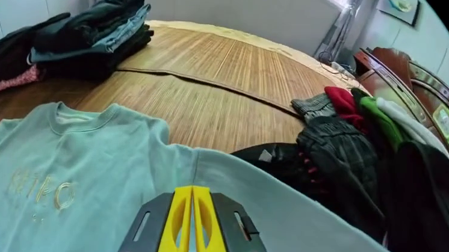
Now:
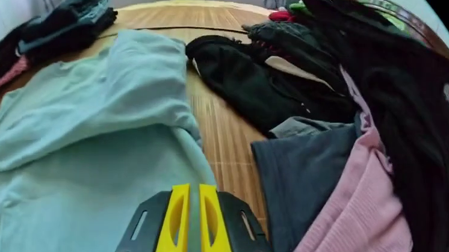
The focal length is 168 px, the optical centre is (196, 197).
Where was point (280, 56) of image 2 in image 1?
[324, 203]
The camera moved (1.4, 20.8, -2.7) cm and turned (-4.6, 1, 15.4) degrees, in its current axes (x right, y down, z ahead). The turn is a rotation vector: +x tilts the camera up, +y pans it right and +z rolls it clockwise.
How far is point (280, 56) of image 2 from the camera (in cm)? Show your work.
In image 1: (324, 203)
Lens distortion: too large to triangulate
Estimated depth ~ 22.7 cm
